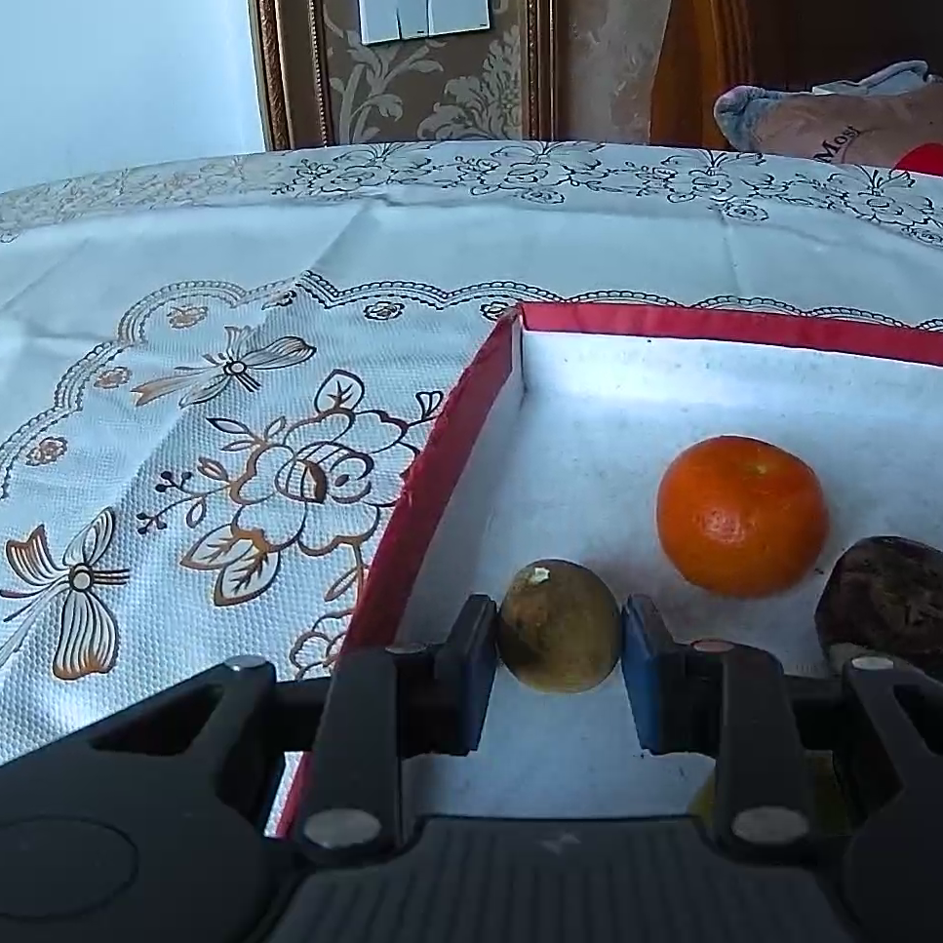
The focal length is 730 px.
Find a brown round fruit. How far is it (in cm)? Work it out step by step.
Position in the image: (557, 636)
Edge pixels: (554, 692), (566, 560)
Span in the image = sqrt((566 - 554)^2 + (692 - 560)^2) = 133 px
Actual span: about 2.8 cm
Depth = focal length * actual span / span in the image = 730 * 2.8 / 133 = 15.4 cm
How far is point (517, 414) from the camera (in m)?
0.24
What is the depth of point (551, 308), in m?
0.23
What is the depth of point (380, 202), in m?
0.40
